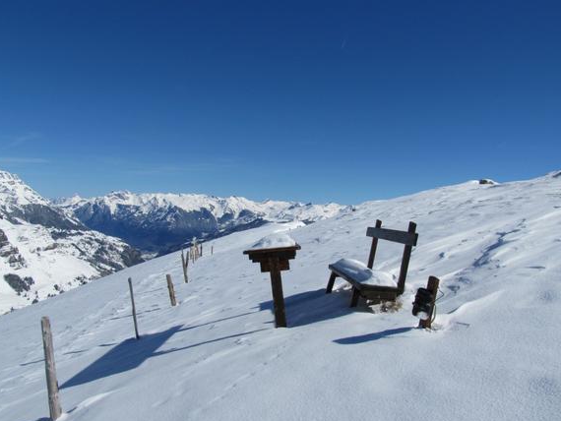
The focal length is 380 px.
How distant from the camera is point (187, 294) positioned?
17356 mm

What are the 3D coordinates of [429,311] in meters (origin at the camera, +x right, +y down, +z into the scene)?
(2.11, 1.43, 5.37)

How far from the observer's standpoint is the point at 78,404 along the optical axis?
6519 mm

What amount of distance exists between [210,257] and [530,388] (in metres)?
33.2

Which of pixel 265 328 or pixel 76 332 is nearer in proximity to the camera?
pixel 265 328

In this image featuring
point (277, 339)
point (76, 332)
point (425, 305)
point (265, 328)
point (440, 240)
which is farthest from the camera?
point (76, 332)

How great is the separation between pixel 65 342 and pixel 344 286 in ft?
36.6

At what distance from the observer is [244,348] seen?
657 cm

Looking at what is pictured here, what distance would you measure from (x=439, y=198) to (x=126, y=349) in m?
24.1

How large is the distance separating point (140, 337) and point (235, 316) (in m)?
3.42

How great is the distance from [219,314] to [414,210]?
17.9 meters

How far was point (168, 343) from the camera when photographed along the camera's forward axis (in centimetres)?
897

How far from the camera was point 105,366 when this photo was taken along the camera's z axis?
347 inches

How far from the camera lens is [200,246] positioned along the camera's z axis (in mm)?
42403

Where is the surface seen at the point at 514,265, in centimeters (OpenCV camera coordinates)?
(465, 109, 758)

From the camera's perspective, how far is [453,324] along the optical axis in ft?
18.0

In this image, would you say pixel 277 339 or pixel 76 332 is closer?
pixel 277 339

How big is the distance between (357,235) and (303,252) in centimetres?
307

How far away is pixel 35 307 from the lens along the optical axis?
102 ft

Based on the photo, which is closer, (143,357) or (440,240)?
(143,357)

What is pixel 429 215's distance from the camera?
1989cm

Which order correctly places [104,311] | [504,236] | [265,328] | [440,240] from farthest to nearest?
[104,311]
[440,240]
[504,236]
[265,328]

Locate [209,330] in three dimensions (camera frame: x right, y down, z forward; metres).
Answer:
(-1.71, 2.87, 9.05)
